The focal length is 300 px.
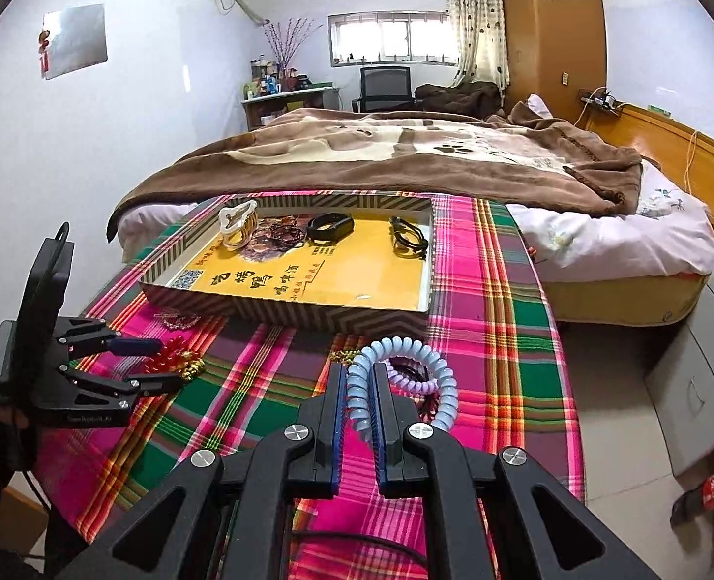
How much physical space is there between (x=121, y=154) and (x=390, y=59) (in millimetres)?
2287

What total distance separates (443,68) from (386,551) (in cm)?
292.5

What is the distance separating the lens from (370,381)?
10.9cm

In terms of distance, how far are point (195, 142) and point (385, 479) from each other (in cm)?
224.6

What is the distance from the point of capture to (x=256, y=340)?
0.861 ft

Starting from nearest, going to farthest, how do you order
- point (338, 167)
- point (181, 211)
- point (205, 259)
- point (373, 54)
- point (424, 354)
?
1. point (424, 354)
2. point (205, 259)
3. point (181, 211)
4. point (338, 167)
5. point (373, 54)

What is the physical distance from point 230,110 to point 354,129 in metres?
1.496

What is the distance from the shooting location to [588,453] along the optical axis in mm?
537

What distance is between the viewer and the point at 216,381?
0.743 feet

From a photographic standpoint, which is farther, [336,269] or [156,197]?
[156,197]

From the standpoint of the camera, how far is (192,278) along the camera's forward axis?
13.53 inches

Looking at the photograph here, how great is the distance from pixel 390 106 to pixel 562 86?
4.725ft

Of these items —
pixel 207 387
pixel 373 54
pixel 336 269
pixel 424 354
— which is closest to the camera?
pixel 424 354

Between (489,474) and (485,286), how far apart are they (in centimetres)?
26.1

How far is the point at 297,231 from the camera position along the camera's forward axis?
408 millimetres

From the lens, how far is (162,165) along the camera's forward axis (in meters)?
1.451

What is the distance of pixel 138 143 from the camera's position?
1.226 meters

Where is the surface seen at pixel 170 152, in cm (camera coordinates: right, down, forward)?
(-116.1, -87.2, 149.2)

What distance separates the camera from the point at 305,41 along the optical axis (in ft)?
6.705

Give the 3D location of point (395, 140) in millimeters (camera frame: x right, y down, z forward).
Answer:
(147, -567, 1043)

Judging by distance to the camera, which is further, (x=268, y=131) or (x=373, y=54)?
(x=373, y=54)

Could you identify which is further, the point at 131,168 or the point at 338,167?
the point at 131,168

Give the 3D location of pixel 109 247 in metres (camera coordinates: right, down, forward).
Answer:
(-1.299, -0.233, 1.189)
